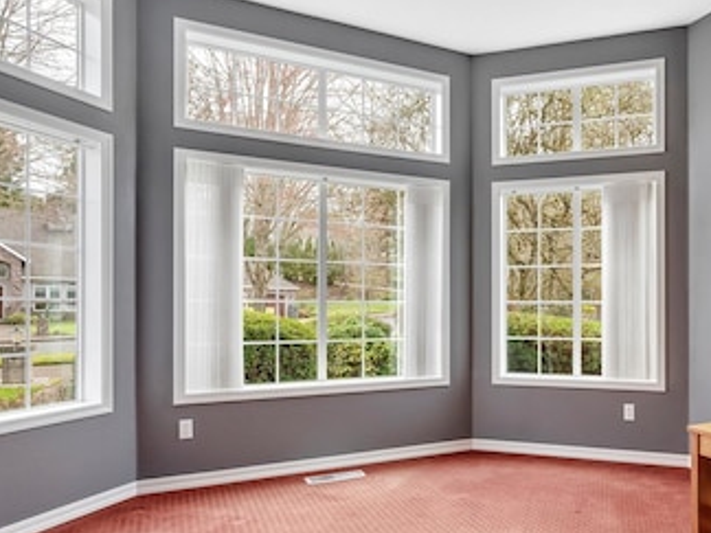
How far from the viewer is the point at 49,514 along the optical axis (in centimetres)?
345

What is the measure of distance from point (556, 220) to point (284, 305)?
2092 mm

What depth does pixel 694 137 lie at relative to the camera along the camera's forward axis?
4037mm

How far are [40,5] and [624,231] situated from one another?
3725mm

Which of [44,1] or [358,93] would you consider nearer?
[44,1]

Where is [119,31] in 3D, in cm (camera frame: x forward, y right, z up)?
(406, -131, 133)

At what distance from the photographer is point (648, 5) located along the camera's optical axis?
12.8 ft

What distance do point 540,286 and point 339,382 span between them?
5.47 feet

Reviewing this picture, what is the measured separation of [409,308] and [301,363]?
2.95 feet

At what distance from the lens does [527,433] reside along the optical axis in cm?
451

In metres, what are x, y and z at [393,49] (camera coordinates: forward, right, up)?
(4.74, 0.32, 1.57)

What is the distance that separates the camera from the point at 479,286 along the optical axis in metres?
4.78

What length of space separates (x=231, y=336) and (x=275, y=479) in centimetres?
98

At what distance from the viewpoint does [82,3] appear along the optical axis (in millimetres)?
3970

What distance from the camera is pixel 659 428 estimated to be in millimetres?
4030

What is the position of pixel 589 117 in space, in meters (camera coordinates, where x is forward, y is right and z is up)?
(4.52, 1.76, 1.11)

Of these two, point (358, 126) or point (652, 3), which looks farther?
point (358, 126)

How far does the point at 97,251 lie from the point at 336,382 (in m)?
1.67

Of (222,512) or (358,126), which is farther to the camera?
(358,126)

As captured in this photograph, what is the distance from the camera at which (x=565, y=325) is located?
14.7 feet

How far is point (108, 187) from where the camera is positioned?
12.8 feet
